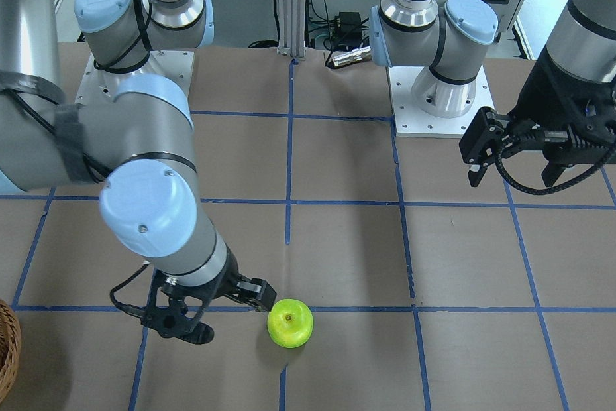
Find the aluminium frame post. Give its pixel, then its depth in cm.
(291, 11), 109.0 cm
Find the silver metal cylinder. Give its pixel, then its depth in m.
(355, 55), 1.179 m
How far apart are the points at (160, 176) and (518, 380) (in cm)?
69.7
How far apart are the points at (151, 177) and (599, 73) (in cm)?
38.7
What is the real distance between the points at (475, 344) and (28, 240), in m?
0.875
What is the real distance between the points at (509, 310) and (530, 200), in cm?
27.2
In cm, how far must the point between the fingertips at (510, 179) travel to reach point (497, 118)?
11.6
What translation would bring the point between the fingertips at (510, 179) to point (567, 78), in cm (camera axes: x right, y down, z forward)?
-1.5, -6.6, -15.9
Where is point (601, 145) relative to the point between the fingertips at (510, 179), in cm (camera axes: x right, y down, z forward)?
0.1, -0.4, -18.0
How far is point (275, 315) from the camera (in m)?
0.775
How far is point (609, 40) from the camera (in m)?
0.358
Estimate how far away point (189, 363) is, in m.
0.797
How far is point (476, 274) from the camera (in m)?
0.906
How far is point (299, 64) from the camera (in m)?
1.170
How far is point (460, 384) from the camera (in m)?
0.799
